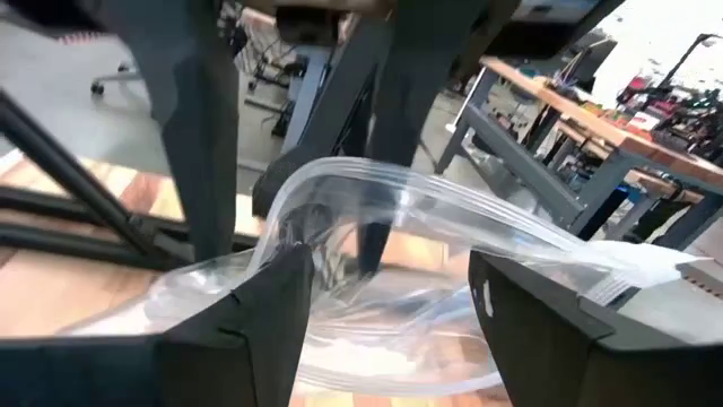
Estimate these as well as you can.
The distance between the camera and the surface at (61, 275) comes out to 36.8 centimetres.
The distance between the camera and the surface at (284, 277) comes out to 8.0 centimetres.
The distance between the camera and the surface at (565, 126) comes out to 289.2 centimetres.
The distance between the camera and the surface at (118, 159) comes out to 175.2 centimetres.
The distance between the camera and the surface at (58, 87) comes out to 207.2 centimetres.
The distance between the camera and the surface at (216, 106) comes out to 9.4 centimetres.
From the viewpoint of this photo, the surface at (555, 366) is 6.8 centimetres away.
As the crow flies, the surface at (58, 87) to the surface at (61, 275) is 233.6 centimetres.
